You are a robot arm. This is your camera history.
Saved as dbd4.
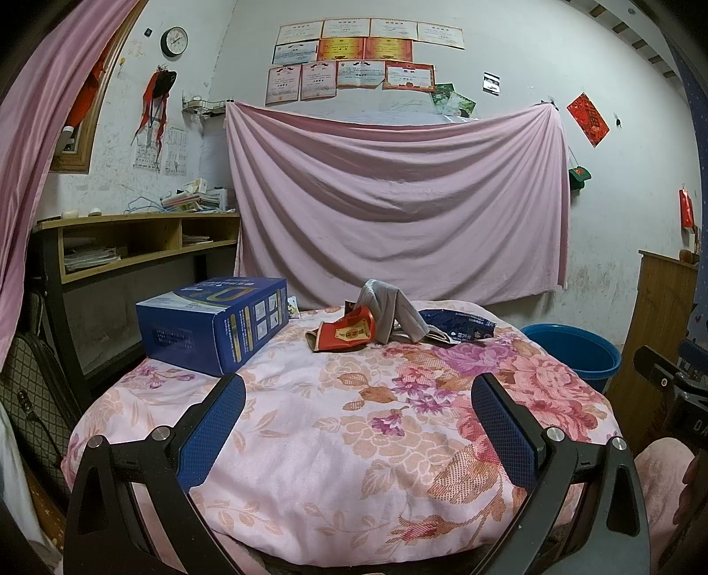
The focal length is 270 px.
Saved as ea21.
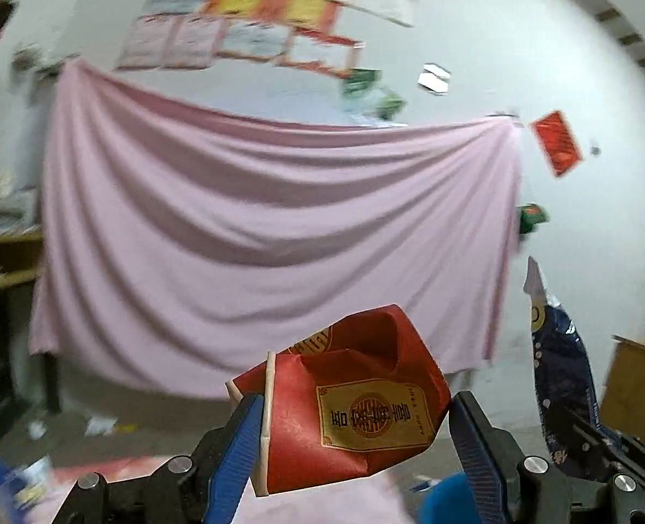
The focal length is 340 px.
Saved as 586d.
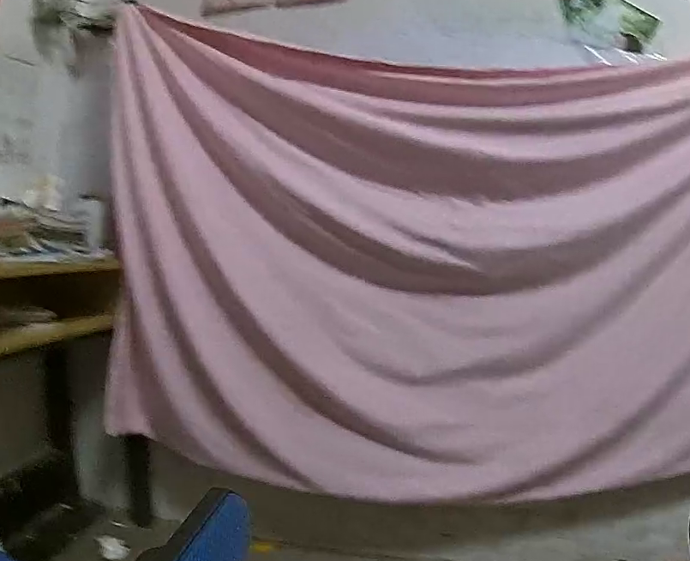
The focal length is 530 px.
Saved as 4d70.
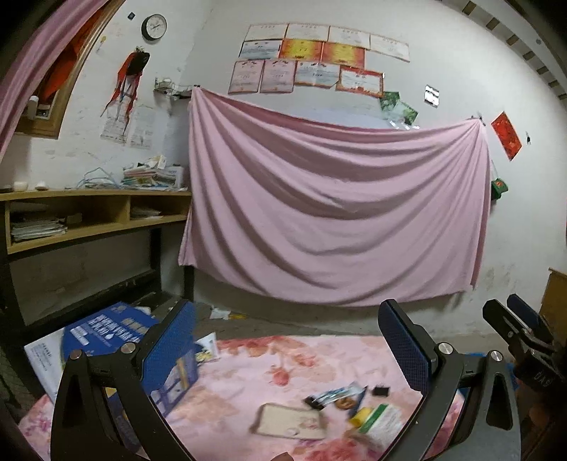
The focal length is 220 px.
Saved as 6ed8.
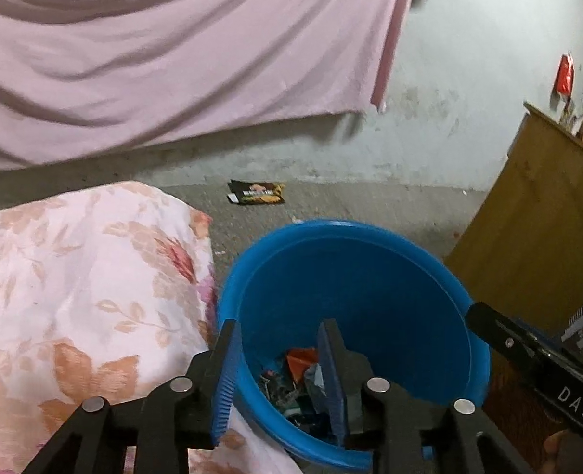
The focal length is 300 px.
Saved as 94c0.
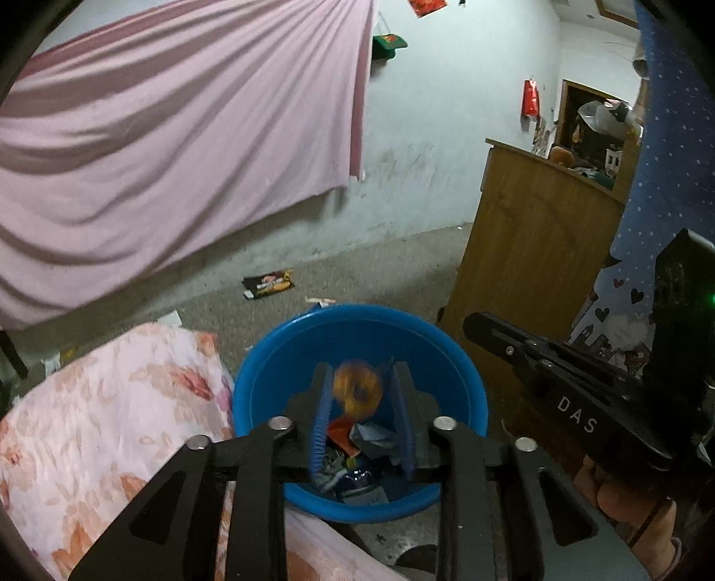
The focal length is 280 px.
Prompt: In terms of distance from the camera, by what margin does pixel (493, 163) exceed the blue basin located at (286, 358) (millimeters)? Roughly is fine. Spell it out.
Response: Two hundred fifty-one millimetres

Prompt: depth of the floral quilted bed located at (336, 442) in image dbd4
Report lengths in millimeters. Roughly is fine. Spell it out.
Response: One hundred seventy-three millimetres

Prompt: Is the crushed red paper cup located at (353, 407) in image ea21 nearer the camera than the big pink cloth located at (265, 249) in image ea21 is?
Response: Yes

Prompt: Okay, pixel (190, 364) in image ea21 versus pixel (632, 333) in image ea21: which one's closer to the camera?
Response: Pixel (190, 364) in image ea21

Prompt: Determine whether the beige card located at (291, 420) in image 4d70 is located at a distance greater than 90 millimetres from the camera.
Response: Yes

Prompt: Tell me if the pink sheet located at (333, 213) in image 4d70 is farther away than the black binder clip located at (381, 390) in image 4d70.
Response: Yes

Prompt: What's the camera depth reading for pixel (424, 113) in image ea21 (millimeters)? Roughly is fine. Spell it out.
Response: One thousand two hundred fourteen millimetres

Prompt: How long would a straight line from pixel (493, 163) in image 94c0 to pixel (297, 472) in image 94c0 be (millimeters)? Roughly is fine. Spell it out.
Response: Seven hundred forty-seven millimetres

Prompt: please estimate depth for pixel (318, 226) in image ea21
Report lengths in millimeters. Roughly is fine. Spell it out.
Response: One thousand one hundred eleven millimetres

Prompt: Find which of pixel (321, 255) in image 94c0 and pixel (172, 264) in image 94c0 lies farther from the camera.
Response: Pixel (321, 255) in image 94c0

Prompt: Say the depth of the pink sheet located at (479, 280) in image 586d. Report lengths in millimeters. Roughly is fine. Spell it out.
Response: One thousand sixty-six millimetres

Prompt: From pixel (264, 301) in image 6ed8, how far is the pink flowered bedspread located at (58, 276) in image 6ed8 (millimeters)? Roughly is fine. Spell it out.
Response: Two hundred nineteen millimetres

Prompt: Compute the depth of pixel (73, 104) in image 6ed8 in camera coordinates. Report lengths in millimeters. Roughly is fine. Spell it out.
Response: Six hundred forty millimetres

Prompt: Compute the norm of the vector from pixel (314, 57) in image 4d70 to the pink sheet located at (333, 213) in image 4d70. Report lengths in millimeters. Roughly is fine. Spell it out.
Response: Nine hundred eighty-four millimetres

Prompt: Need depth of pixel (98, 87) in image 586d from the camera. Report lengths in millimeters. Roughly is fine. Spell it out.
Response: One thousand two hundred ninety-nine millimetres

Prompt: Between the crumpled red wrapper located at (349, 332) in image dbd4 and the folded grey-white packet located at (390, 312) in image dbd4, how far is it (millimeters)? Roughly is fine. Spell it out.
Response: Fifty-eight millimetres

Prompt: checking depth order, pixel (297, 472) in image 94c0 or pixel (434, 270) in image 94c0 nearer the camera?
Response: Pixel (297, 472) in image 94c0

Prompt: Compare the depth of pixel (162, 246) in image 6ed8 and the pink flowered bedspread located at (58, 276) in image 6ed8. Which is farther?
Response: Pixel (162, 246) in image 6ed8

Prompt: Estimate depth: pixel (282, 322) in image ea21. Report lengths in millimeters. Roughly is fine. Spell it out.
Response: One thousand one hundred millimetres

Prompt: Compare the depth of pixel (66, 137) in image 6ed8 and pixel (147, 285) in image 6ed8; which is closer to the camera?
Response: Pixel (147, 285) in image 6ed8

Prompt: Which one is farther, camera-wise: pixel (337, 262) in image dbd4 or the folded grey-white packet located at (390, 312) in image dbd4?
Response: Pixel (337, 262) in image dbd4

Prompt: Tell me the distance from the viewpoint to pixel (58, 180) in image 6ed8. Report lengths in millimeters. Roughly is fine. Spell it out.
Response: Eight hundred forty-five millimetres

